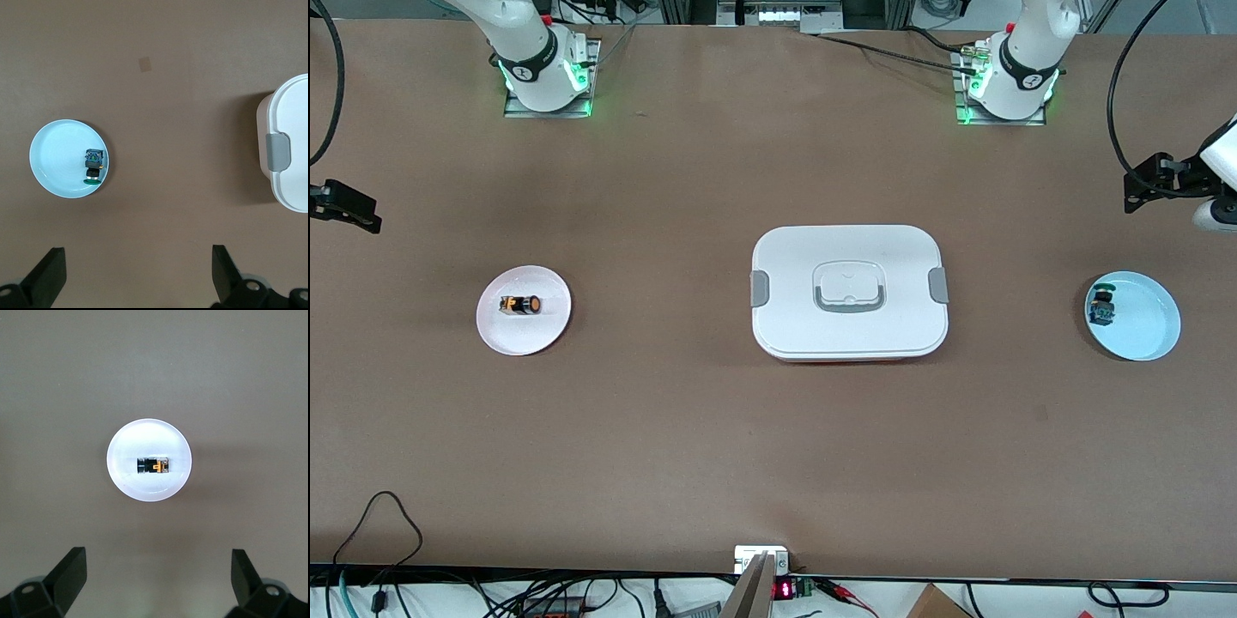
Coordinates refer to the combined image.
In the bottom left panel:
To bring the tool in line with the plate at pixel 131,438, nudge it left.
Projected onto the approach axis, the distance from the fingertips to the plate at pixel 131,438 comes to 16 in.
